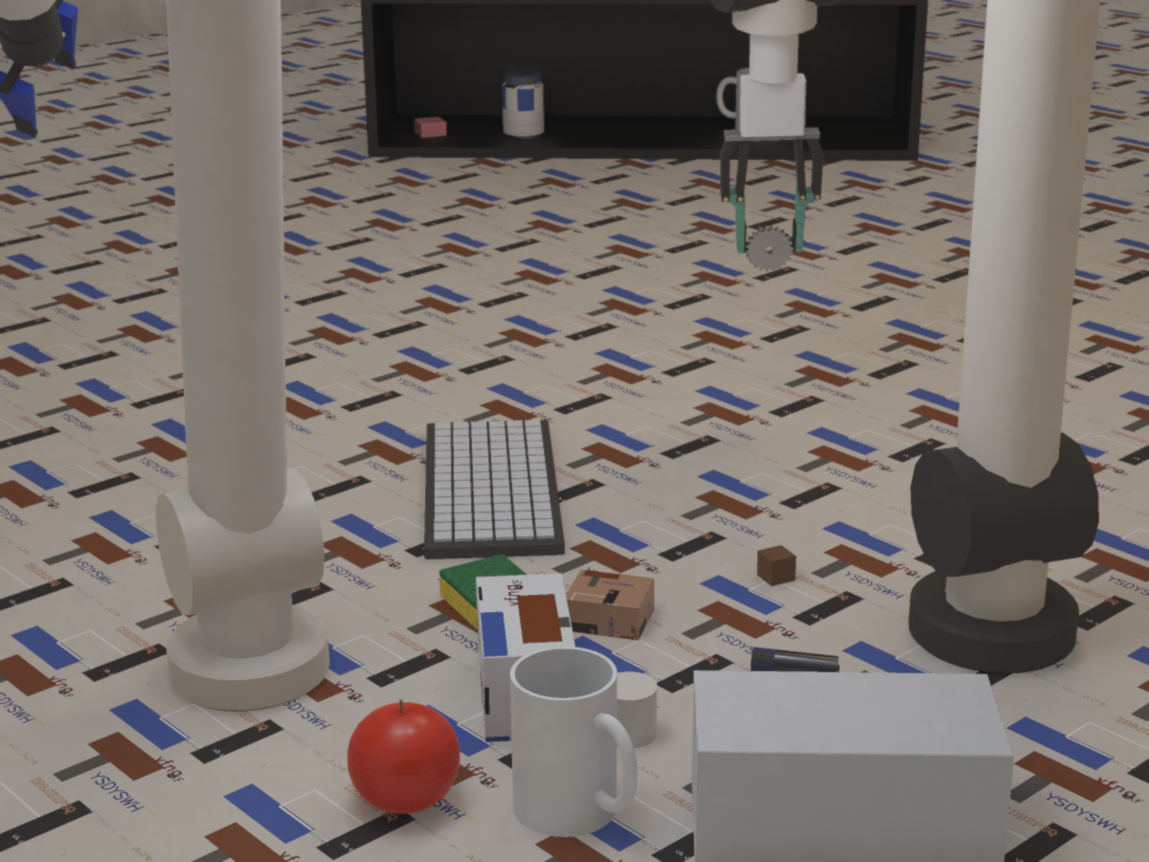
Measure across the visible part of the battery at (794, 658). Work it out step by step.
Real size ≈ 7.0 cm
Edge pixels: (751, 658), (838, 660)
Apparent size = √((838 − 751)² + (660 − 658)²) = 87 px
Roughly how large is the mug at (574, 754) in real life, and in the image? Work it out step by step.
Real size ≈ 13.4 cm
Edge pixels: (572, 646), (576, 835)
Apparent size = √((576 − 572)² + (835 − 646)²) = 189 px
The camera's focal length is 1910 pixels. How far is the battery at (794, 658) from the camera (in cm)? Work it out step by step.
Distance from the camera = focal length × real size ÷ apparent size = 1910 × 7.0 ÷ 87 = 153.7 cm
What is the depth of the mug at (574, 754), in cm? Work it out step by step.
Distance from the camera = focal length × real size ÷ apparent size = 1910 × 13.4 ÷ 189 = 135.4 cm
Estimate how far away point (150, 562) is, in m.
1.760
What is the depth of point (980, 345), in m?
1.501
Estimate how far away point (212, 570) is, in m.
1.468
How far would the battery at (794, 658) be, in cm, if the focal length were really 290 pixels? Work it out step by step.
Distance from the camera = focal length × real size ÷ apparent size = 290 × 7.0 ÷ 87 = 23.3 cm
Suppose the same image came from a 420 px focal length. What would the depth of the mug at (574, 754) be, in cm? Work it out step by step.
Distance from the camera = focal length × real size ÷ apparent size = 420 × 13.4 ÷ 189 = 29.8 cm
